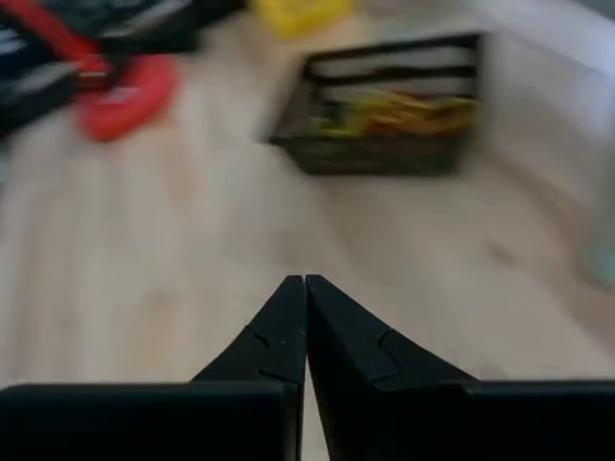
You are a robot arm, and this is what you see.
pixel (264, 316) distance from lens (centimetres)	8
camera-nearest of pixel (292, 336) and pixel (256, 110)	pixel (292, 336)
how much farther pixel (238, 92) is than pixel (286, 96) (centimetres)	11
nearer to lens (pixel (432, 27) / pixel (488, 238))	pixel (488, 238)
